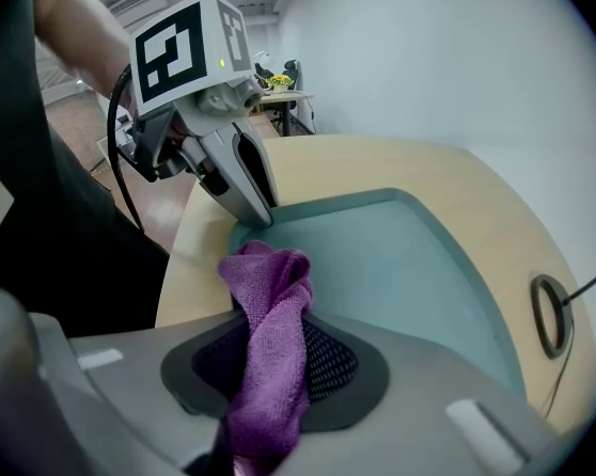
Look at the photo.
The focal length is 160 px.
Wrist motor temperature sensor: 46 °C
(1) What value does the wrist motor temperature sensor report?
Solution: 46 °C.
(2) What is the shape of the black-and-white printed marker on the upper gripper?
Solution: Square.
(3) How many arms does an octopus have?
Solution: An octopus has eight arms.
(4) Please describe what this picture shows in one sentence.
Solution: The picture shows a gripper holding a purple cloth near a teal tray on a light wooden table, with a second gripper at the far side of the tray and a person standing to the left.
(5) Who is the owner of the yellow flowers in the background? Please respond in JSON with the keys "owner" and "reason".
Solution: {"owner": null, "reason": "The owner of the flowers cannot be determined from a photo."}
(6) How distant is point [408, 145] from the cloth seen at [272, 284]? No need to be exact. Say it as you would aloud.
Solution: Five hundred five millimetres
